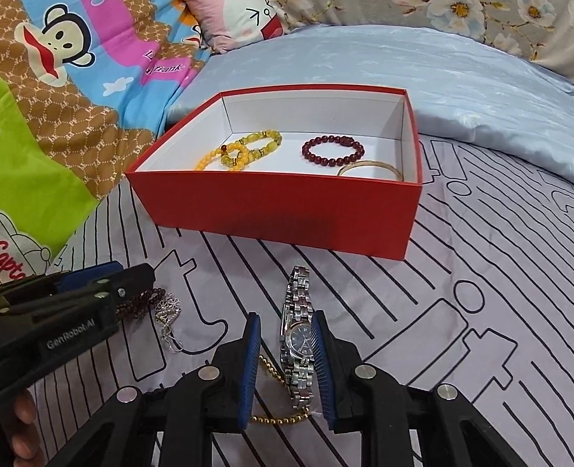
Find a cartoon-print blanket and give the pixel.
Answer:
(42, 91)

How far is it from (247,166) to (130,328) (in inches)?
7.86

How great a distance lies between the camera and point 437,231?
191mm

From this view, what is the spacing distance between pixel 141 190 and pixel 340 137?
21.6 centimetres

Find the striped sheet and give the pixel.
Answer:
[503, 293]

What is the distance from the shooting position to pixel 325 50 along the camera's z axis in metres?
0.536

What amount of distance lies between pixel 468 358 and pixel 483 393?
0.025 m

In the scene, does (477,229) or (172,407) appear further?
(477,229)

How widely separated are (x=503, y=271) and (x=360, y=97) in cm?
22.5

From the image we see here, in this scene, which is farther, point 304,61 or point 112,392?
point 304,61

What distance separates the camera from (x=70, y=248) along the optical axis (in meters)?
0.250

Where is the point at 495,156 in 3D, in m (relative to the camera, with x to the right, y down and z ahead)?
(0.255, -0.100, 0.252)

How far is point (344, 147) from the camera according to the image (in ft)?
0.945

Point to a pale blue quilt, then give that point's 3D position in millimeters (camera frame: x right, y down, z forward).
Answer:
[415,65], at (255, -343, 426)

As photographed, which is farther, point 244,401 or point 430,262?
point 430,262

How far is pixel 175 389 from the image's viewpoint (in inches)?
2.48

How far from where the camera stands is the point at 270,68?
0.457 m

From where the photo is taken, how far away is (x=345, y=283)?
17.5 cm

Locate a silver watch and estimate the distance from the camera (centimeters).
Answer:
(299, 337), 14.7 centimeters

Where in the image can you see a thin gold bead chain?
(279, 416)

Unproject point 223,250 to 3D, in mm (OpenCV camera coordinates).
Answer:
(-50, 13, 211)

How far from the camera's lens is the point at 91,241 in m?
0.248
